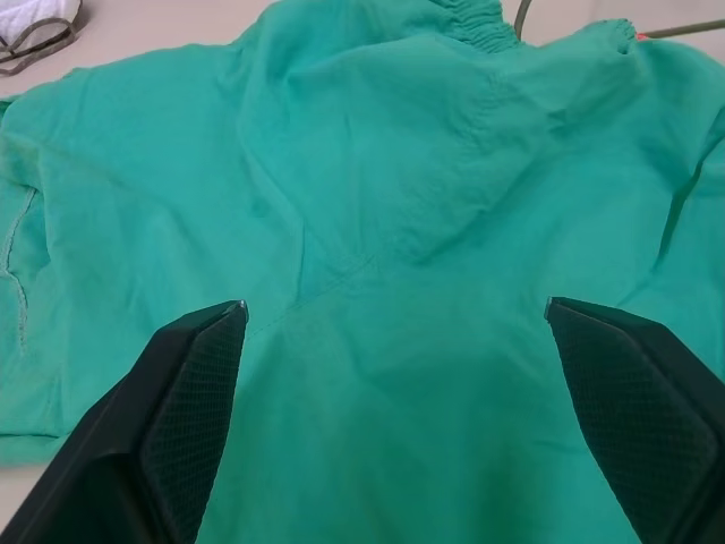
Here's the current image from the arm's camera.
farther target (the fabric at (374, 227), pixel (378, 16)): Pixel (378, 16).
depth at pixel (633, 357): 7.2 centimeters.
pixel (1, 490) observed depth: 15.9 centimeters.
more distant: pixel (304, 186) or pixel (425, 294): Pixel (304, 186).
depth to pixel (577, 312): 9.1 centimeters.
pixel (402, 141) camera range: 19.6 centimeters.
